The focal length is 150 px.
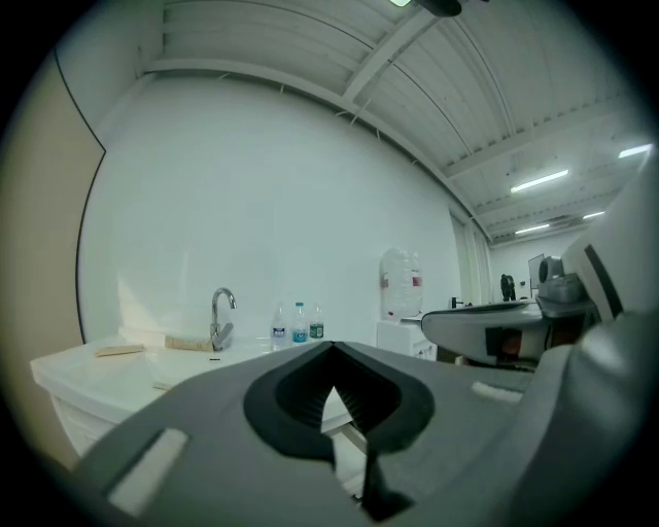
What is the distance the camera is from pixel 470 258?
2.920 metres

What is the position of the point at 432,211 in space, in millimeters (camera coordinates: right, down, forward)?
(1342, -700, 1783)

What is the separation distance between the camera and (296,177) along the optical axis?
881 millimetres

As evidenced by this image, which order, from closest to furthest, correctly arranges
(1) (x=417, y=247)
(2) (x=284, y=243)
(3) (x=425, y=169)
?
(2) (x=284, y=243) → (1) (x=417, y=247) → (3) (x=425, y=169)

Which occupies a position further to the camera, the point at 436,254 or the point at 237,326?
the point at 436,254

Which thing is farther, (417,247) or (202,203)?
(417,247)

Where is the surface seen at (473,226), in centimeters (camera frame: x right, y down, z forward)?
(350.1, -92.5, 299.7)

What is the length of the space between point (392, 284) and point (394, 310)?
169 millimetres

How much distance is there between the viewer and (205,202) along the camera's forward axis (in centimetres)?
61.5

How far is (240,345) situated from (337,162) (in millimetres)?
1328

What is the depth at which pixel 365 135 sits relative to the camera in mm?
1343

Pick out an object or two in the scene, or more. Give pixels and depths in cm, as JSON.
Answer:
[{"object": "faucet", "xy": [216, 331], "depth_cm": 51.2}]

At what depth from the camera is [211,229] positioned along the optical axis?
623 millimetres

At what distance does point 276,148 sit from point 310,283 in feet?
2.917

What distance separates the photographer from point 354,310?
0.947 m

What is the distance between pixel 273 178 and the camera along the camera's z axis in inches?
31.77

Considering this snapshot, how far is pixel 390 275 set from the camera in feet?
3.260

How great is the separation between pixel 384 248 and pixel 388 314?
0.496 meters
